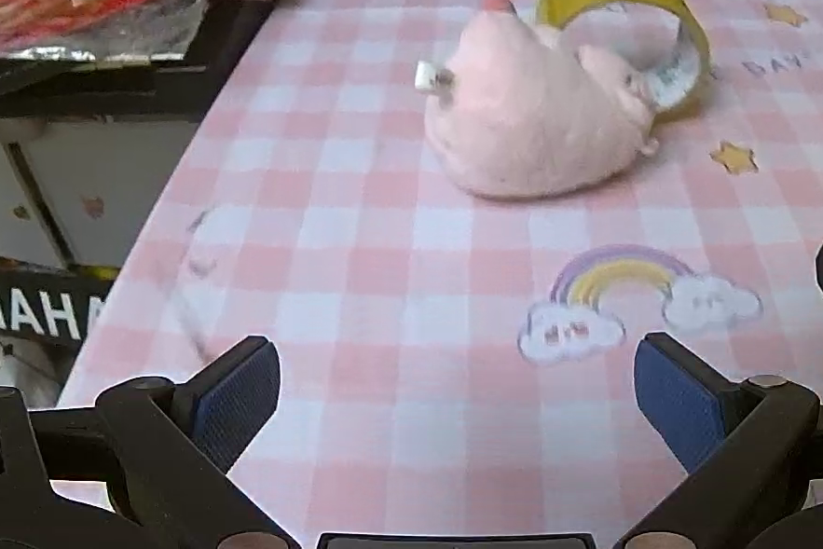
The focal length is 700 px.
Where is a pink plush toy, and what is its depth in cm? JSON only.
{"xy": [527, 117], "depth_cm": 29.5}
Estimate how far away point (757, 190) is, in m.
0.343
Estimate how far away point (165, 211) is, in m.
0.337
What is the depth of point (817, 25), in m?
0.488
